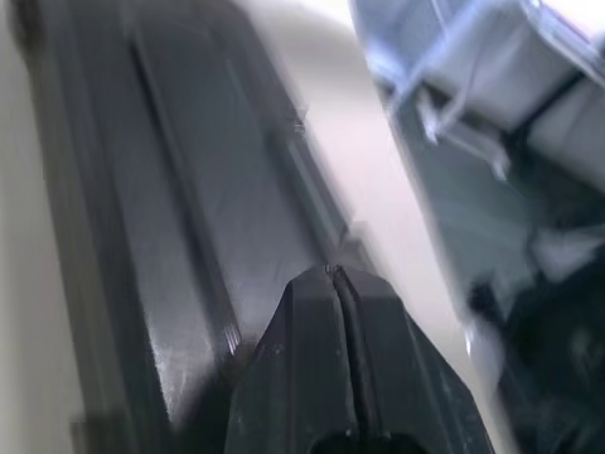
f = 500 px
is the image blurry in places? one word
Yes
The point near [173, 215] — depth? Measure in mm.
116
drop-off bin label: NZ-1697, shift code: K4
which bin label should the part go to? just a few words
Bin NZ-1697
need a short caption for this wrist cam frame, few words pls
Blurry tilted view past gripper tip
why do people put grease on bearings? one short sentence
Grease reduces friction and wear between the moving parts.
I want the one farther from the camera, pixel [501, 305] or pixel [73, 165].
pixel [501, 305]
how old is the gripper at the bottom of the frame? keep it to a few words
Can't tell from the photo
